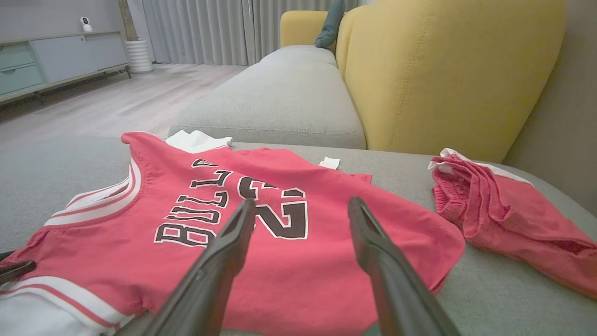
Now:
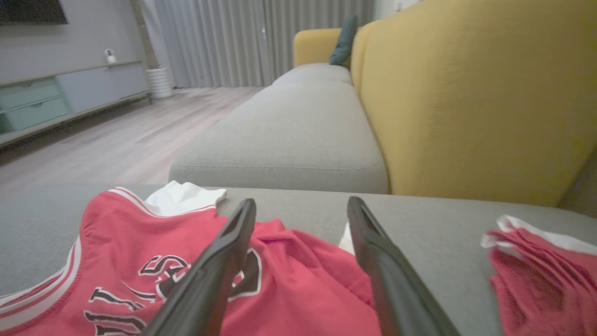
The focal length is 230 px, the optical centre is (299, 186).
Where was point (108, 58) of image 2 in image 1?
[84, 26]
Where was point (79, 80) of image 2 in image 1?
[55, 48]
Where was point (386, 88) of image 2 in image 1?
[368, 67]
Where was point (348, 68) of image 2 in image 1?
[333, 51]
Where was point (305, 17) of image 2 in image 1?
[292, 0]
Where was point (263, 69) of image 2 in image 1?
[247, 48]
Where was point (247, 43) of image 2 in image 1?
[232, 19]
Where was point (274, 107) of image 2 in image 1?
[265, 80]
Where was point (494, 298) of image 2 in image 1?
[434, 201]
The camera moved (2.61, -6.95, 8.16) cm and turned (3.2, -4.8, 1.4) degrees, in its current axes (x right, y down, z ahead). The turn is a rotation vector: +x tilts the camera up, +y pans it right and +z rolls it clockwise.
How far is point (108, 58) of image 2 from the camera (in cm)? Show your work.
Match in image 1: (84, 26)
Lens distortion: too large to triangulate
Estimated depth ~ 243.9 cm
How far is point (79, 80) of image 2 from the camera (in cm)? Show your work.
Match in image 1: (55, 48)
Lens distortion: too large to triangulate
Estimated depth ~ 191.5 cm
